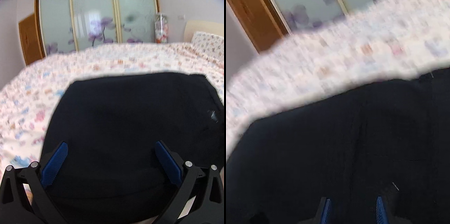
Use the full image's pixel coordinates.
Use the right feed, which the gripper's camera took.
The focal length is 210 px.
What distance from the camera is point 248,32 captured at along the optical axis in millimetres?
3169

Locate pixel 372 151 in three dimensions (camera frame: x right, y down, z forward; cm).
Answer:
(2.8, 3.2, 17.0)

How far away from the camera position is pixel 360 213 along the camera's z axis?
0.138 m

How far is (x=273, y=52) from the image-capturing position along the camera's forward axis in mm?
1146

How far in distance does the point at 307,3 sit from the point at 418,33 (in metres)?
2.048

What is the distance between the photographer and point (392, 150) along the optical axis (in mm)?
163

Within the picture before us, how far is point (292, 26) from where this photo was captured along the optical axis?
2366 mm

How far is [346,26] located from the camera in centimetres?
98.1

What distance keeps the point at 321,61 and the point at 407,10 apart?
18.61 inches

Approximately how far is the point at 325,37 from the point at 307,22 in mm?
1509

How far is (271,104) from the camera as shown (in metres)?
0.531

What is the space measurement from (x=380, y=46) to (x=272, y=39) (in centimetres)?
278.4

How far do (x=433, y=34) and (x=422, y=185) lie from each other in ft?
1.209

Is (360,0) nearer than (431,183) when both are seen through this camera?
No

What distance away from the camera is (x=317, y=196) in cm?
16.8

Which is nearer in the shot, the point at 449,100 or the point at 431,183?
the point at 431,183

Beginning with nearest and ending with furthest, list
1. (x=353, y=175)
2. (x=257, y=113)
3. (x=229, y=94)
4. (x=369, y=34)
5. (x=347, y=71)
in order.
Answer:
(x=353, y=175), (x=347, y=71), (x=257, y=113), (x=369, y=34), (x=229, y=94)

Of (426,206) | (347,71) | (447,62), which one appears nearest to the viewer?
(426,206)

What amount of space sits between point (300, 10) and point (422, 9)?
72.88 inches

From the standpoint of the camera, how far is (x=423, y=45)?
0.376 m

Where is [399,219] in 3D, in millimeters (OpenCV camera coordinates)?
(28, 48, 86)

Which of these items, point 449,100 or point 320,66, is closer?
point 449,100

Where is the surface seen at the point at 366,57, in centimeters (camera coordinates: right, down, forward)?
(5.9, -11.9, 45.5)
